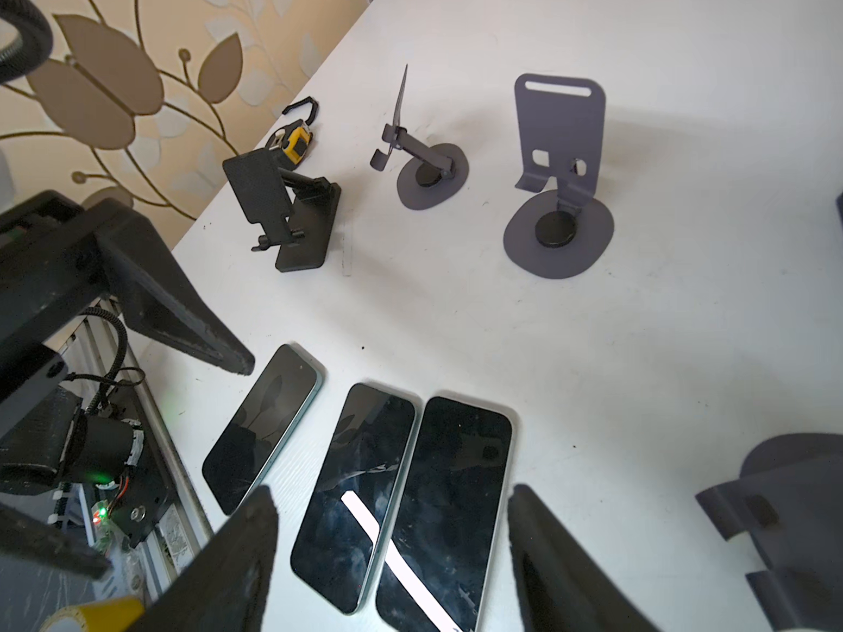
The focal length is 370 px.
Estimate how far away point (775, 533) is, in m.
0.172
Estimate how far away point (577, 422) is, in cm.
25.2
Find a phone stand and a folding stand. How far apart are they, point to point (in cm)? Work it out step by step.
Phone stand: at (257, 180), depth ~ 38.1 cm
Folding stand: at (435, 171), depth ~ 40.0 cm
Offset across the image ~ 18.8 cm
Depth offset = 40.0 - 38.1 = 1.9 cm
Straight-line distance = sqrt(offset across the image**2 + depth offset**2) = sqrt(18.8**2 + 1.9**2) = 18.9 cm
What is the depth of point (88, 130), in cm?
52.0
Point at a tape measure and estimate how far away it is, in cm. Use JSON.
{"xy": [290, 139], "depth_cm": 51.8}
